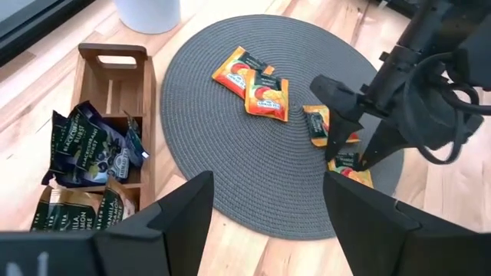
From the camera's perspective, should a hand pushing the orange tea sachet located at (316, 111) sideways away from the gripper start on its left or right side?

left

Going to the orange tea sachet located at (316, 111) after the orange-yellow tea sachet located at (241, 61), would the gripper head right or left?

right

If y increases upward from the bottom of the image, is the y of the orange-yellow tea sachet located at (241, 61) minus the y of the orange tea sachet located at (316, 111) negative or positive?

positive

